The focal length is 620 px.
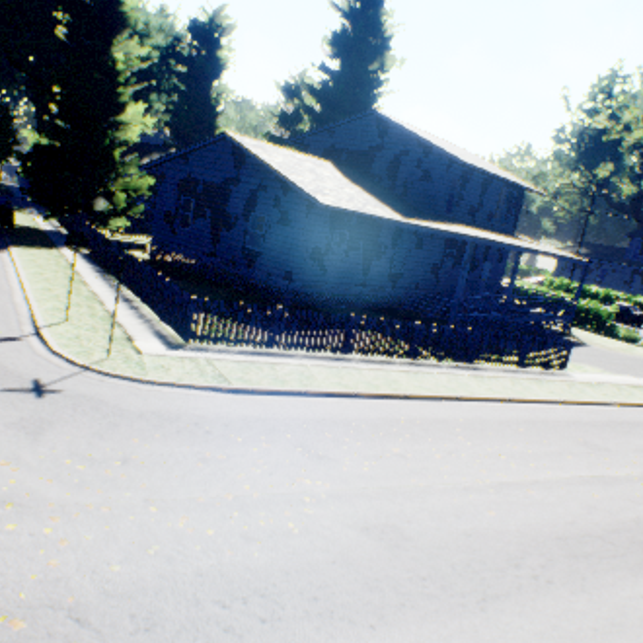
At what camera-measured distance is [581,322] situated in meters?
42.3

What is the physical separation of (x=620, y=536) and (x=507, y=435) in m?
4.35

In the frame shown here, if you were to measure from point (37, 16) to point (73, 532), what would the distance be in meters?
57.5

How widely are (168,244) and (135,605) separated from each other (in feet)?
86.1

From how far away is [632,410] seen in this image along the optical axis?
2005 centimetres

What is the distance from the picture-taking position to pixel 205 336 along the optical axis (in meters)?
16.6

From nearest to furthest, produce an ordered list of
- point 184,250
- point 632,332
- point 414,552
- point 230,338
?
point 414,552 < point 230,338 < point 184,250 < point 632,332

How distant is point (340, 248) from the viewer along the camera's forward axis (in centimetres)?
2766

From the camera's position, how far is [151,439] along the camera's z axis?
10.0 metres

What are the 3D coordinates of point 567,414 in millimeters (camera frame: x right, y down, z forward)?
(6934, 2595, 17727)

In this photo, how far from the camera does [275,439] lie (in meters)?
11.2

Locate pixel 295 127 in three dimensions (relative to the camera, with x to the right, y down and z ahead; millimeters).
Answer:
(-2807, -20378, 65254)

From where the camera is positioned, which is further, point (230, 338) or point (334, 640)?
point (230, 338)

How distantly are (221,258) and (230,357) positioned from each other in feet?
44.5

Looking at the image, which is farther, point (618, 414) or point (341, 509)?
point (618, 414)

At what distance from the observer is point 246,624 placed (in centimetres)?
622

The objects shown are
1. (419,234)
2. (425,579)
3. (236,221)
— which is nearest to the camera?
(425,579)

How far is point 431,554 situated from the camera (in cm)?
837

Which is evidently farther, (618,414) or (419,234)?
(419,234)

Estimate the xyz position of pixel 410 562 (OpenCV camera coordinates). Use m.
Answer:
(1.13, 3.09, 8.05)

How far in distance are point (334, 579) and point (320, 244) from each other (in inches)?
797

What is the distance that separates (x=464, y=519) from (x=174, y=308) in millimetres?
10629

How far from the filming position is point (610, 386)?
22.6 meters
